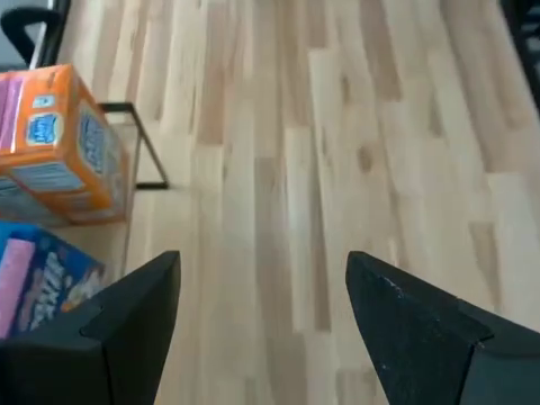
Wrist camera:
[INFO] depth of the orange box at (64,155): 22cm
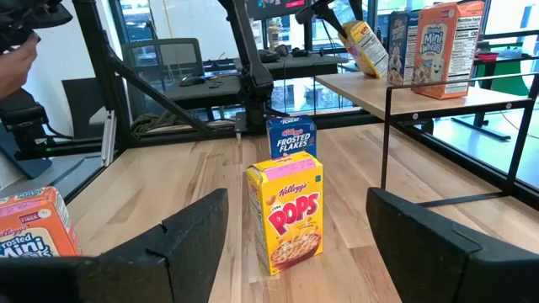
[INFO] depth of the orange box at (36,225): 26cm
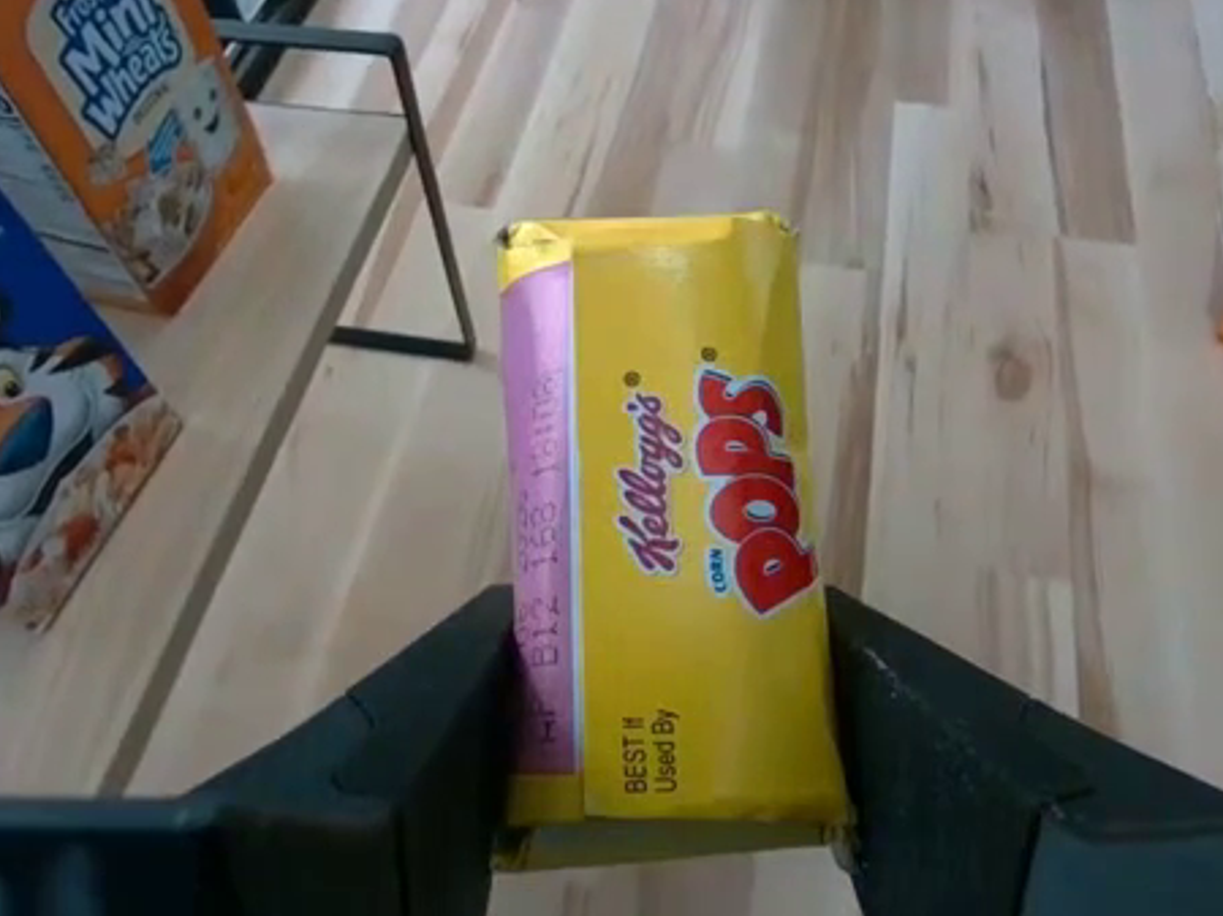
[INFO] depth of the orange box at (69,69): 22cm
